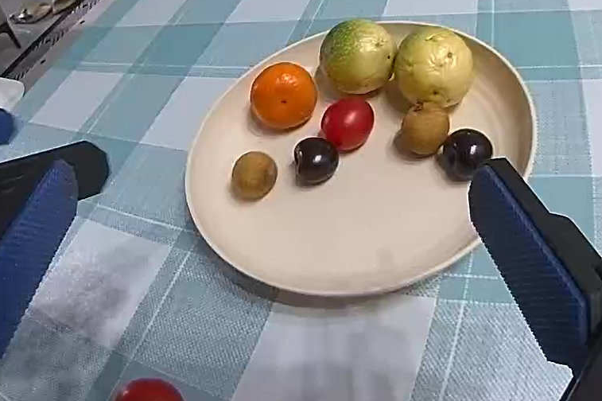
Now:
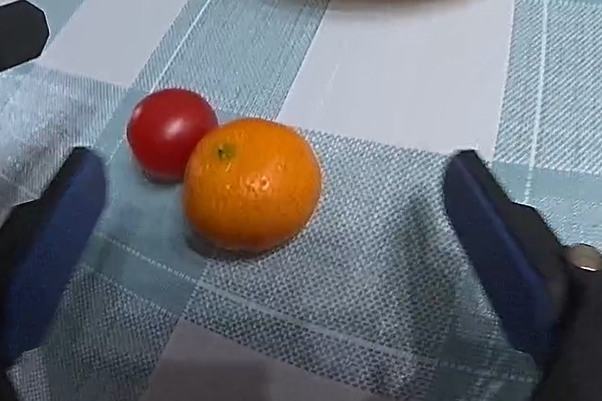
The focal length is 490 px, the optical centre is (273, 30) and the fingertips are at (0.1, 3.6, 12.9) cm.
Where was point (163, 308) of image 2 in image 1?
out of view
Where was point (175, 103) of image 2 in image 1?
[152, 390]
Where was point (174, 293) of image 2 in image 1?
out of view
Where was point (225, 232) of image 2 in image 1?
out of view
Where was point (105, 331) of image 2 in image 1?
out of view
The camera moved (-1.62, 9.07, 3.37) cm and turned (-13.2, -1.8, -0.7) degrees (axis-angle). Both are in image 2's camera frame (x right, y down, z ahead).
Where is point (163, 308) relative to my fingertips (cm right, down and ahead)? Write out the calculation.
In image 1: out of view, so can't triangulate
Estimated depth ≈ 13.5 cm
Right of the camera ≈ -3.5 cm
Down from the camera ≈ 8.9 cm
From the fingertips = (right, down, depth) − fingertips = (-3.5, 8.9, 13.5) − (0.1, 3.6, 12.9) = (-3.6, 5.3, 0.6) cm
Between the fingers? no
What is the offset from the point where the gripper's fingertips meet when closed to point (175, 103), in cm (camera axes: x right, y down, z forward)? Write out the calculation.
In image 1: (152, 390)
Lens distortion: too large to triangulate
Estimated depth ≈ 16.2 cm
Right of the camera = (x − centre x) × depth / focal length = (175 − 273) × 16.2 / 490 = -3.2 cm
Down from the camera = (y − centre y) × depth / focal length = (103 − 30) × 16.2 / 490 = 2.4 cm
From the fingertips = (right, down, depth) − fingertips = (-3.2, 2.4, 16.2) − (0.1, 3.6, 12.9) = (-3.3, -1.2, 3.3) cm
Between the fingers? no
